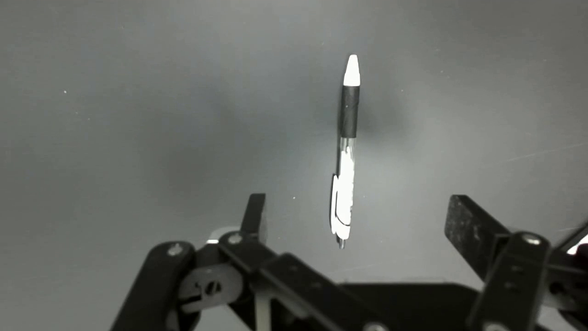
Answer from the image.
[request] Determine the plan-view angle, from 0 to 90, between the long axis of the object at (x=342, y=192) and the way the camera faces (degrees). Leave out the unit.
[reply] 1
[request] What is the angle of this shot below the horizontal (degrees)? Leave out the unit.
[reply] 75
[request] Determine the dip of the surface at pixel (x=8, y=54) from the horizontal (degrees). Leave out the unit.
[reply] 0
